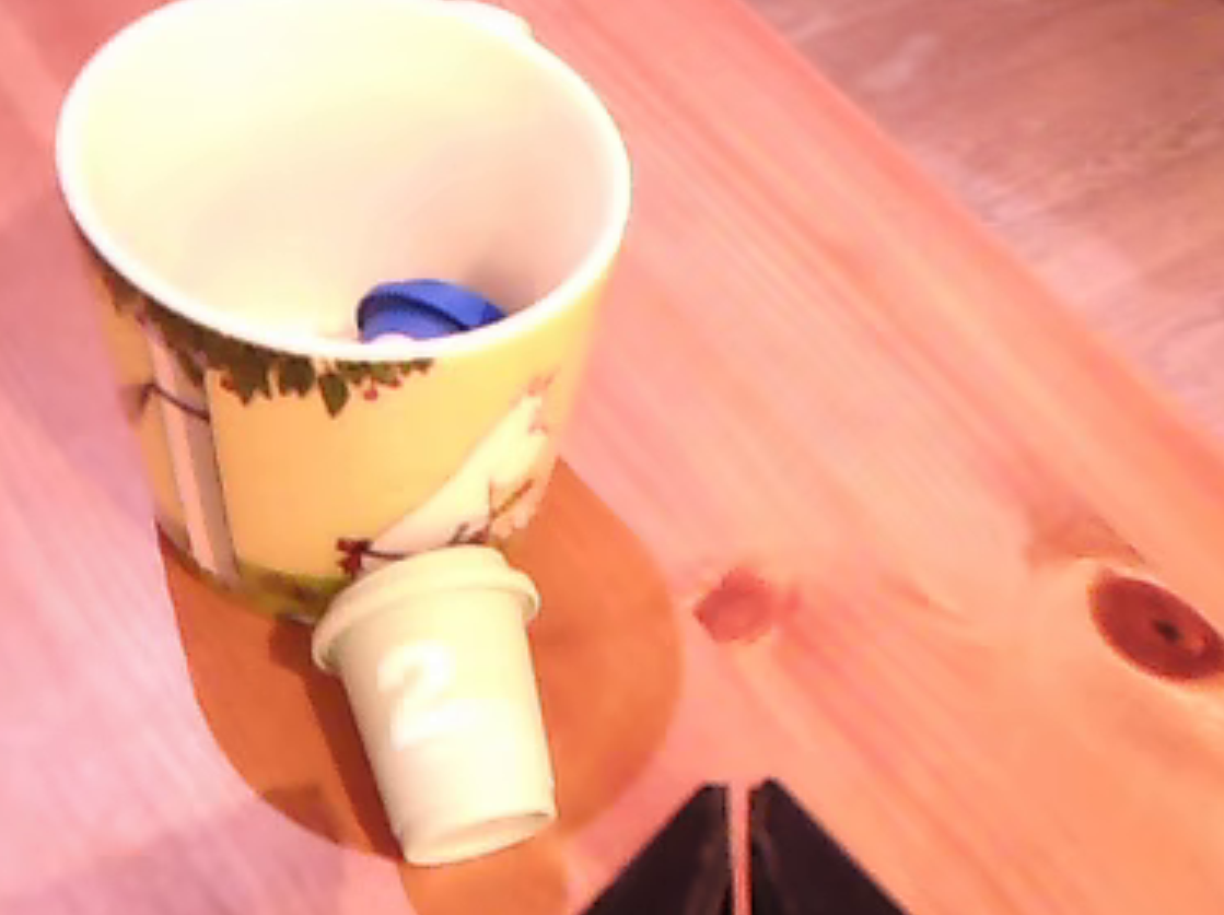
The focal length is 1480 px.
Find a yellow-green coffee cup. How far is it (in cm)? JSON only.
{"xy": [346, 290], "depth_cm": 28.0}
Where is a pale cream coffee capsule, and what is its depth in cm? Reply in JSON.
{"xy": [441, 700], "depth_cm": 22.1}
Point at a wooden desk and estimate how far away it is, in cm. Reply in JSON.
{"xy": [992, 519], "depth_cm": 30.0}
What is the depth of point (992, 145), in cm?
156.8
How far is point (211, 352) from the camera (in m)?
0.197
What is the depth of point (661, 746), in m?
0.256
